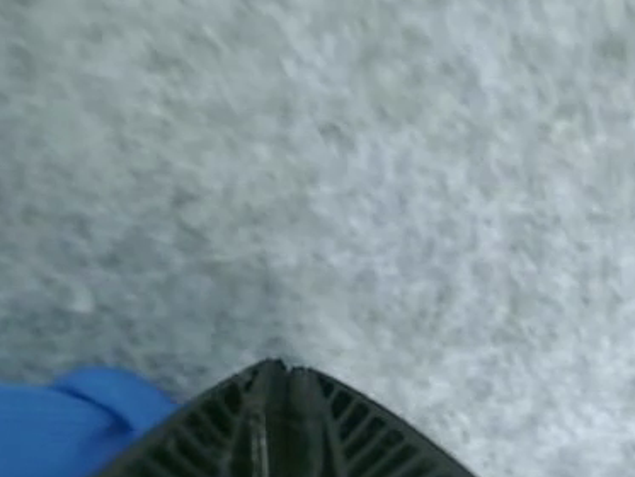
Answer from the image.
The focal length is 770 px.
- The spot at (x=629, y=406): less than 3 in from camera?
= No.
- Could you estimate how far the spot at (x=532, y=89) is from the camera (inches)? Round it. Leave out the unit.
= 5
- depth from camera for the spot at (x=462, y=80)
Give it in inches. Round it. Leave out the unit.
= 5
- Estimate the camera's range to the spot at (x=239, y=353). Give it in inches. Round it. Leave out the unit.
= 5
